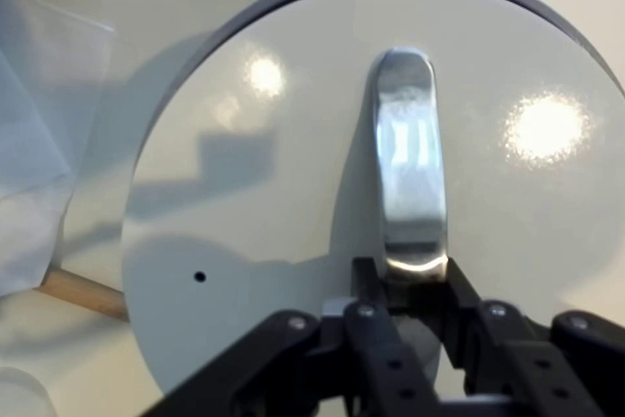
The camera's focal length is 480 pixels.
Q: If the items were numbered upward starting from the bottom of the picture, which of the shiny metal strap handle seen at (408, 149) or the round white lid seen at (251, 220) gets the smaller number?
A: the round white lid
Q: One person says the round white lid seen at (251, 220) is left of the shiny metal strap handle seen at (408, 149) in the camera view; another says right. Which word did the mistaken person use: left or right?
A: right
Q: If the camera image were flipped horizontally, on which side of the shiny metal strap handle seen at (408, 149) would the round white lid seen at (251, 220) appear, right or left?
A: right
